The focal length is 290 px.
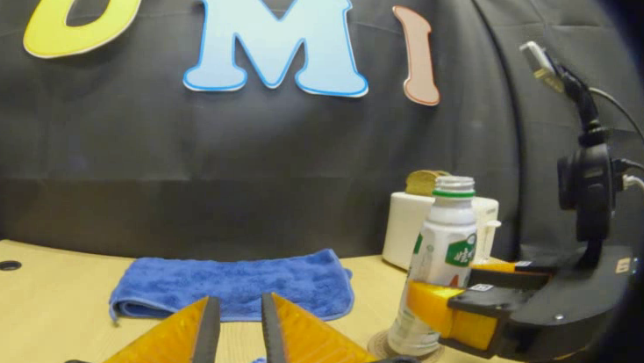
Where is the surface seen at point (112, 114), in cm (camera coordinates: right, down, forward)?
(-40.8, -15.7, 43.8)

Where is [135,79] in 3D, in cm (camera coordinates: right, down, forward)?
(-36.5, -24.3, 45.1)

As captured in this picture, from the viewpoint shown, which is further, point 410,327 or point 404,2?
point 404,2

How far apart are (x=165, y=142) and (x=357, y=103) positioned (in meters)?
0.434

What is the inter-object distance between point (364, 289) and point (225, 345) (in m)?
0.287

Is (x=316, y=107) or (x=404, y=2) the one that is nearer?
(x=316, y=107)

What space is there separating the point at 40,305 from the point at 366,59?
2.829ft

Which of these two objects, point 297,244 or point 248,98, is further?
point 297,244

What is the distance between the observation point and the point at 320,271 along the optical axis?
0.478 meters

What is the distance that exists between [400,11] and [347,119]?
18.41 inches

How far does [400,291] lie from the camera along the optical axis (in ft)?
1.580

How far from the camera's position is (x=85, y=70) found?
0.397 m

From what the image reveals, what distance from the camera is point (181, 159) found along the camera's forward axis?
503 millimetres

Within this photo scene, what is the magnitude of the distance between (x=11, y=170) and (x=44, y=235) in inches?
7.70

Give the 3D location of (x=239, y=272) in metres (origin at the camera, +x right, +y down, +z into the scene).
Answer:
(-0.132, 0.176, 0.447)

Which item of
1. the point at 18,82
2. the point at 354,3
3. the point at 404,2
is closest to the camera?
the point at 18,82

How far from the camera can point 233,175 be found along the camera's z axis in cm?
54.5

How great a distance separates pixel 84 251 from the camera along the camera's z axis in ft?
1.447

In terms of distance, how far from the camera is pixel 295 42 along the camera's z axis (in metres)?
0.573

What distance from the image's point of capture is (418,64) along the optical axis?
2.330 ft

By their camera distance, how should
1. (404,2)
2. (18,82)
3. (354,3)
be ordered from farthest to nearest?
(404,2) → (354,3) → (18,82)

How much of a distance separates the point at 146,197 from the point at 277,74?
40.2cm

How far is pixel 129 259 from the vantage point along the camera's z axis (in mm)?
471
